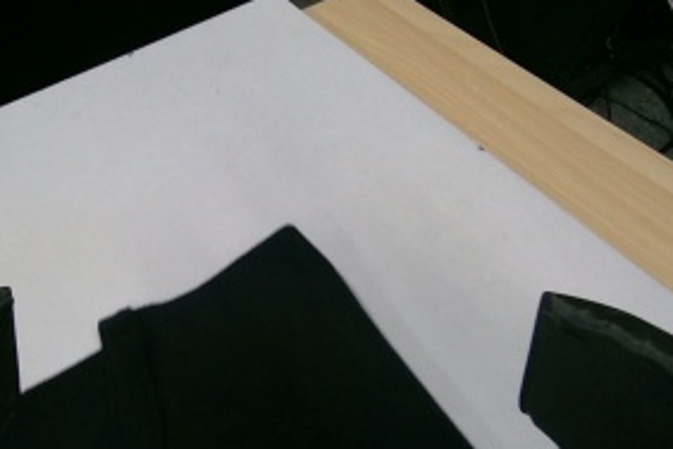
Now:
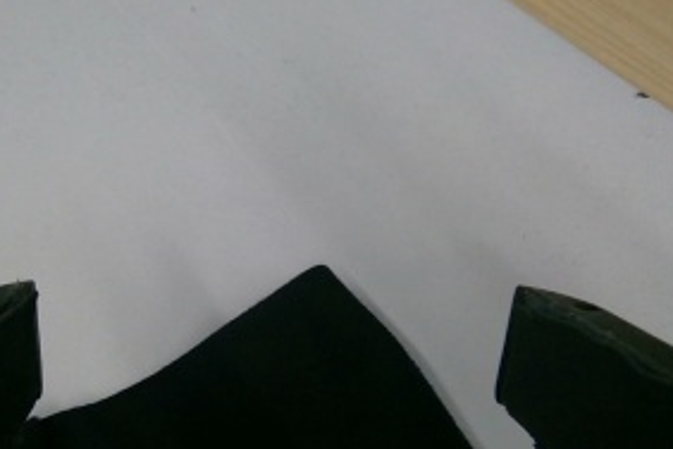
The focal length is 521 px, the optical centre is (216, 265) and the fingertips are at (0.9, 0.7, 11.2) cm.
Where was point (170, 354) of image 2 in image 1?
[186, 287]
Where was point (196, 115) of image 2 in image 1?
[217, 153]
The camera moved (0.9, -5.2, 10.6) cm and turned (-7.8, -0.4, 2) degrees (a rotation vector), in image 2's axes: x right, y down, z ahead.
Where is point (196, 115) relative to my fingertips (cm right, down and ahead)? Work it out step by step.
In image 1: (217, 153)
Lens distortion: small
With the camera's turn undone = (217, 153) rotated by (7.8, 0.4, -2) degrees = (215, 76)
Disparity in y = 76 - 115 = -39 px
Pixels from centre = 76 - 265 = -189 px
Depth = (focal length * move down - pixels from centre * move ahead) / disparity = (521 * (-5.2) - (-189) * 10.6) / (-39) = (-2709.2 - (-2003.4)) / (-39) = -705.8 / (-39) = 18.1 cm
Right of the camera = (x - centre x) * depth / focal length = (196 - 216) * 18.1 / 521 = -0.7 cm
Down from the camera = (y - centre y) * depth / focal length = (115 - 265) * 18.1 / 521 = -5.2 cm
From the fingertips = (right, down, depth) - fingertips = (-0.7, -5.2, 18.1) - (0.9, 0.7, 11.2) = (-1.6, -5.9, 6.9) cm
Between the fingers? no
